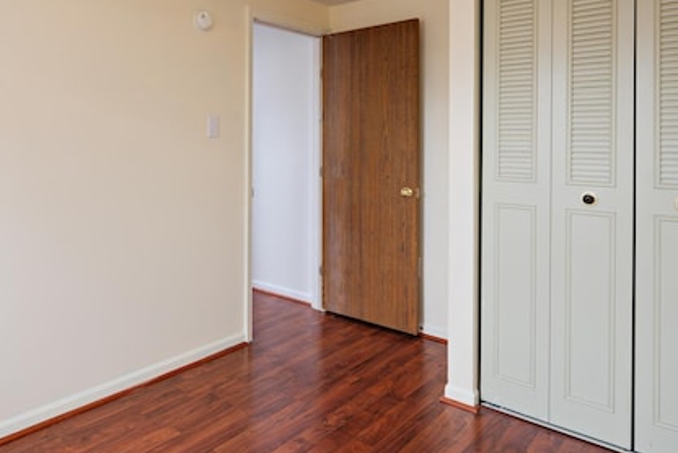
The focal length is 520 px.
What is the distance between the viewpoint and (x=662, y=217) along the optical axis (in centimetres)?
221

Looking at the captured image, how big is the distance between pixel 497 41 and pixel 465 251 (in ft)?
3.29

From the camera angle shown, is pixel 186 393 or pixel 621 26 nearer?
pixel 621 26

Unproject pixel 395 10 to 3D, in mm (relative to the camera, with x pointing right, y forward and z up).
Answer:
(373, 3512, 1475)

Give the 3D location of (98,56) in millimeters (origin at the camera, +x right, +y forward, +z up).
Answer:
(-1150, 2307, 814)

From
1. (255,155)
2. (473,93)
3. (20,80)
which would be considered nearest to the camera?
(20,80)

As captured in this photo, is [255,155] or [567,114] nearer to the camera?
[567,114]

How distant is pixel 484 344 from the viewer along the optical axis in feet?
8.72

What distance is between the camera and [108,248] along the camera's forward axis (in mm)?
2459

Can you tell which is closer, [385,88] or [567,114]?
[567,114]

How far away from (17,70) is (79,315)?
1.15m

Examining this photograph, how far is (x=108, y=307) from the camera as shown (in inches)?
98.4

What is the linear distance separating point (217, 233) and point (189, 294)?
389 mm

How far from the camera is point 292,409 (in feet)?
8.40

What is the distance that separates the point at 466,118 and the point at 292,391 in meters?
1.62

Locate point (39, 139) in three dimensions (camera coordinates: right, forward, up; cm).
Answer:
(-132, 213, 38)

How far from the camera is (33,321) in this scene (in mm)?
2196

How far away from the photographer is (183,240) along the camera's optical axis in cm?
285

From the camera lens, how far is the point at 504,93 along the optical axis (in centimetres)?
248

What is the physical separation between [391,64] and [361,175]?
777 millimetres

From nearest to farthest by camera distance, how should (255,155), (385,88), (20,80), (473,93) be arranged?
1. (20,80)
2. (473,93)
3. (385,88)
4. (255,155)

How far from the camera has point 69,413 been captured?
235 centimetres

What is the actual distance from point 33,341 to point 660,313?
8.59ft
